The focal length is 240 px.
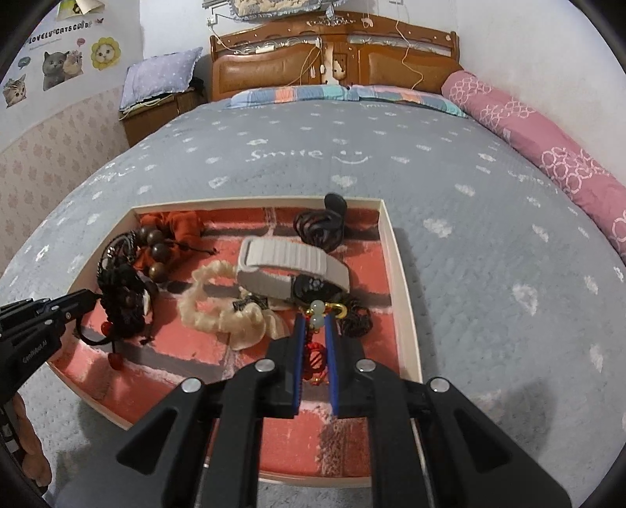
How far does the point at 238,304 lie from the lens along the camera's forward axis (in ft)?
0.53

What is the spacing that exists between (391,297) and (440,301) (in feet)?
0.16

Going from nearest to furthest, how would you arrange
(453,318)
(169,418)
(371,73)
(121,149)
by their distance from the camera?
(169,418) < (453,318) < (371,73) < (121,149)

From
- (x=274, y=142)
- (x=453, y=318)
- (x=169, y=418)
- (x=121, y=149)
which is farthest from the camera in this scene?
(x=121, y=149)

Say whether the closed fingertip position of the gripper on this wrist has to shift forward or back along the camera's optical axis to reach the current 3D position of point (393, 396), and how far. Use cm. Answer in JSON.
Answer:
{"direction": "back", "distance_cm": 6.8}

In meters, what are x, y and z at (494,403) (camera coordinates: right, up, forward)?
(0.132, -0.108, 0.114)

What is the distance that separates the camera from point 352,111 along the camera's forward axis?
788 millimetres

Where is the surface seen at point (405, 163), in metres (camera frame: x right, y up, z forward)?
(0.172, 0.174, 0.405)

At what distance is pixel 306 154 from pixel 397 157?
0.581 feet

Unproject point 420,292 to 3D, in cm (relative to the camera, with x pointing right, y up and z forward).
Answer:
(9.3, -3.2, 19.6)

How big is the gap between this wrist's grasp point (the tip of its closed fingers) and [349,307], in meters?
0.04

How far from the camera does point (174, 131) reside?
2.559 ft

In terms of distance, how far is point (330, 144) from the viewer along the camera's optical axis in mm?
480

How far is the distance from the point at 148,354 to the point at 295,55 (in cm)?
171.7

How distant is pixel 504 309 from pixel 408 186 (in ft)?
0.76

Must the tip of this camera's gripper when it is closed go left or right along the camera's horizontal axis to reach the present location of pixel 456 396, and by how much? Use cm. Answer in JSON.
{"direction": "right", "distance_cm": 4.4}

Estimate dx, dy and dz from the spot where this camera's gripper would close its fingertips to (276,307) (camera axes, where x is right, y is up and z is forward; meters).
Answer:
(-0.028, -0.001, 0.045)

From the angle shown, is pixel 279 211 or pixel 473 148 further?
pixel 473 148

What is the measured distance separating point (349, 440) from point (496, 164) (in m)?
0.64

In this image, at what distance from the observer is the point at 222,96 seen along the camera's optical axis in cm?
131.7

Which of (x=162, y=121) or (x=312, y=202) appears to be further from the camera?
(x=162, y=121)

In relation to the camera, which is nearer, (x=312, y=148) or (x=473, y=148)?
(x=312, y=148)

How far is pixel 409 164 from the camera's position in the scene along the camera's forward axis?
401 mm

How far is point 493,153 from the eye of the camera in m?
0.51

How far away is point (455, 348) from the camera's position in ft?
0.50

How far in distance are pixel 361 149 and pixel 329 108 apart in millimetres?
542

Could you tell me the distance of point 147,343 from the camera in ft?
0.52
